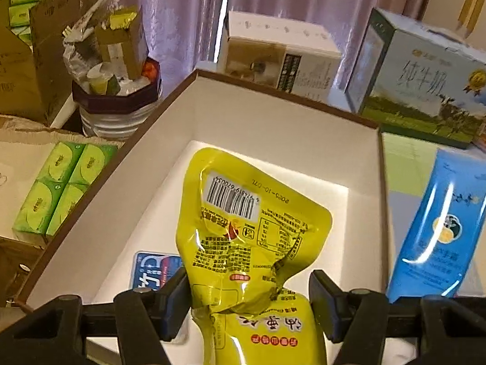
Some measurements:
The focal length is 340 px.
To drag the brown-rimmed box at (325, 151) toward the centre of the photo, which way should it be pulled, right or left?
Left
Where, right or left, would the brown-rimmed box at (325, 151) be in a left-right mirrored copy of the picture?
Left
